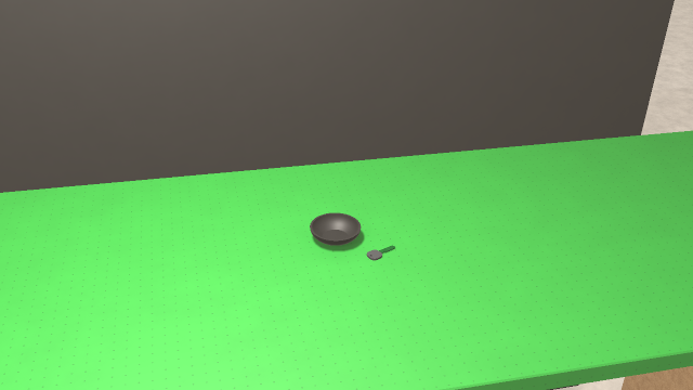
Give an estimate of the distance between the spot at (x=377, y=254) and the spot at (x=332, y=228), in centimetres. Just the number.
9.7
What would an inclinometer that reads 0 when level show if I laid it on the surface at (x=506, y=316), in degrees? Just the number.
0
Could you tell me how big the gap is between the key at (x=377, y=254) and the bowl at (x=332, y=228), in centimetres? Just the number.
2.9
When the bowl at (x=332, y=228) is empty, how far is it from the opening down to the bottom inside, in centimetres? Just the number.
2.0
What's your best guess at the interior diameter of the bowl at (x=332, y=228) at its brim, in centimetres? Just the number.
7.4
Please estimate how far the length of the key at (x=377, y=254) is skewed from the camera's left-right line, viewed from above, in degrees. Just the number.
35
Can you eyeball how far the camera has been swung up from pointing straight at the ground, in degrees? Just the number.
59
